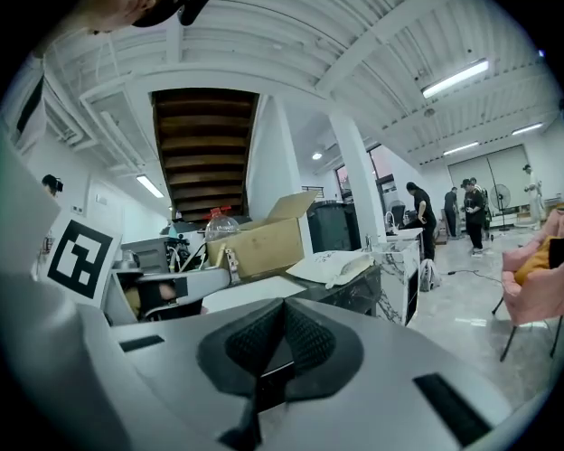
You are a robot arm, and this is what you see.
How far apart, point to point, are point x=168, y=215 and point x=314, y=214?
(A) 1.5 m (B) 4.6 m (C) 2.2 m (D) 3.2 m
(B)
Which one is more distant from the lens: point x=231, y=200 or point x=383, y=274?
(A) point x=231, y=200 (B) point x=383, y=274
(A)
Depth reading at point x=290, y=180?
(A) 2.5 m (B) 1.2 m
(B)
